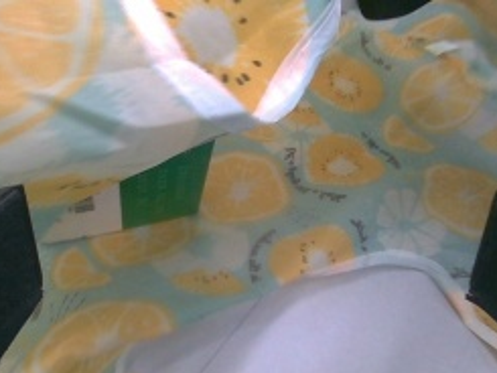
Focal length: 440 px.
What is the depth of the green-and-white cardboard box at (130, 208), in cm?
20.1
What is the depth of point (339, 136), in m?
0.256
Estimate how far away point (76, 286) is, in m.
0.191
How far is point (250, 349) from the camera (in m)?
0.197
